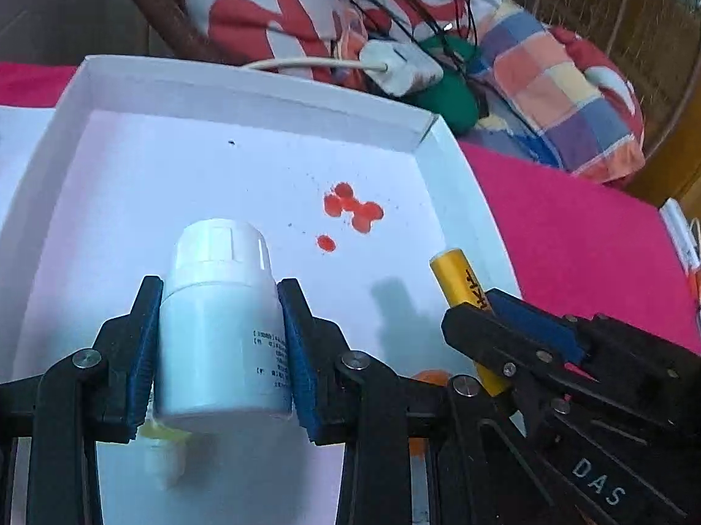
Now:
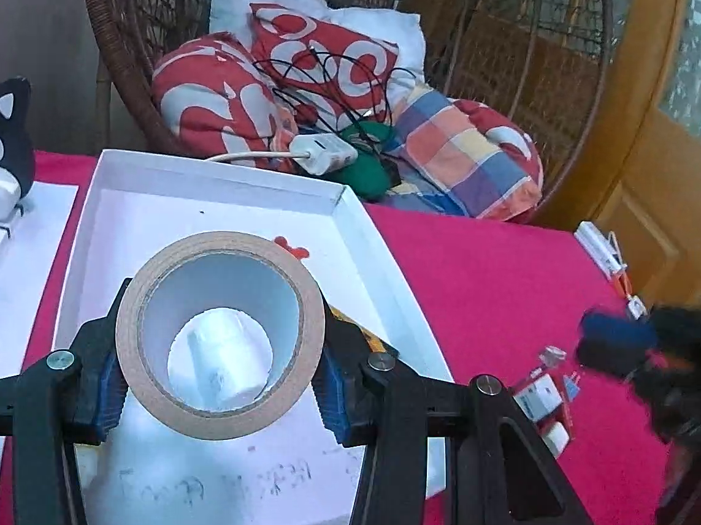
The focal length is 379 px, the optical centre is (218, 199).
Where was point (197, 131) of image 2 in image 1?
[233, 28]
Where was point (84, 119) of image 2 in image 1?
[123, 26]
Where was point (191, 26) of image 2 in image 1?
out of view
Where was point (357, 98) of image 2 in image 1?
[436, 8]
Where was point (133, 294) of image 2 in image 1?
moved
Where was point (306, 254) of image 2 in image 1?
[379, 213]
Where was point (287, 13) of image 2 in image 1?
out of view
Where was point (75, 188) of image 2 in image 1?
[50, 112]
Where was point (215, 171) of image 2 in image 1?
[255, 84]
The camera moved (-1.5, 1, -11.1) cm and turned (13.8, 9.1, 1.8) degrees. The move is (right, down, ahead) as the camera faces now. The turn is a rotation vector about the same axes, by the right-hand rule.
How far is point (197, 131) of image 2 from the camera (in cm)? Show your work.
Match in image 1: (233, 28)
Lens distortion: too large to triangulate
Depth by eye ~ 40.6 cm
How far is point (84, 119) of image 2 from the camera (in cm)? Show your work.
Match in image 1: (123, 26)
Lens distortion: too large to triangulate
Depth by eye ~ 105.2 cm
